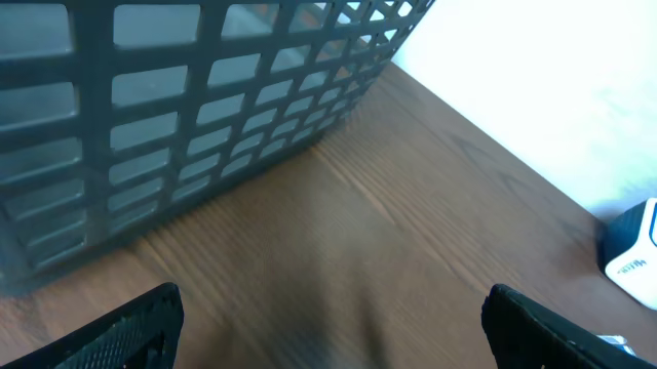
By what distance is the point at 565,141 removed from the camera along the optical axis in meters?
0.527

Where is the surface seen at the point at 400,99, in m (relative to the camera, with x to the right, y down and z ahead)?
(0.109, -0.133, 0.522)

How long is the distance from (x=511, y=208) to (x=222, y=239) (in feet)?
1.270

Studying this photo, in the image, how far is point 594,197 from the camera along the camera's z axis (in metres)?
0.540

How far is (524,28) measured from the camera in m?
0.486

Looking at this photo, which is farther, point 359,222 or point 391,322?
point 359,222

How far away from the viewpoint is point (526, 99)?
0.528 m

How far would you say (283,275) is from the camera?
24.9cm

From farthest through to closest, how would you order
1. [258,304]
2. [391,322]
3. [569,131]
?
[569,131] > [391,322] > [258,304]

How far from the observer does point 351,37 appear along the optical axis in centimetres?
19.7

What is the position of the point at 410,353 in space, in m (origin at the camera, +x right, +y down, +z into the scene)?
(0.060, 0.128, 0.252)

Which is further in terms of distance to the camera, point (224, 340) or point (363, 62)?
point (363, 62)

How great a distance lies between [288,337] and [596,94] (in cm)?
54.0

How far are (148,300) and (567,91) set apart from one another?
0.598 metres

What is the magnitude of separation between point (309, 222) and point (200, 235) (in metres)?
0.090

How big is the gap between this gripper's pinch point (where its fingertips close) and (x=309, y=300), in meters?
0.159

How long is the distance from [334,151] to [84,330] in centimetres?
31.4

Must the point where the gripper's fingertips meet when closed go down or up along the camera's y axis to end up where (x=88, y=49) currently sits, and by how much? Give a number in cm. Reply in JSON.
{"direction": "up", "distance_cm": 7.0}

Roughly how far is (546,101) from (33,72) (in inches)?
23.78

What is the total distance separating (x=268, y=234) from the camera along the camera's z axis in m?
0.266

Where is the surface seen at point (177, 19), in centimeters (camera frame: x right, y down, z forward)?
(-16.1, -17.2, 34.4)

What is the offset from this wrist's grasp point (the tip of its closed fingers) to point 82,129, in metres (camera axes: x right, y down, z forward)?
(-0.079, -0.051, 0.011)

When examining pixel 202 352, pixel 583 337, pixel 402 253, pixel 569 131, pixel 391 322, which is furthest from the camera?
pixel 569 131

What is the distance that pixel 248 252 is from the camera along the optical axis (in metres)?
0.248

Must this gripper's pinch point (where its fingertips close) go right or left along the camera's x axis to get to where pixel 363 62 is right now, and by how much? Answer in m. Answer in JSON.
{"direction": "right", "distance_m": 0.025}

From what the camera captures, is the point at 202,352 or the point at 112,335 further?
the point at 202,352

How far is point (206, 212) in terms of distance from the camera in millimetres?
255
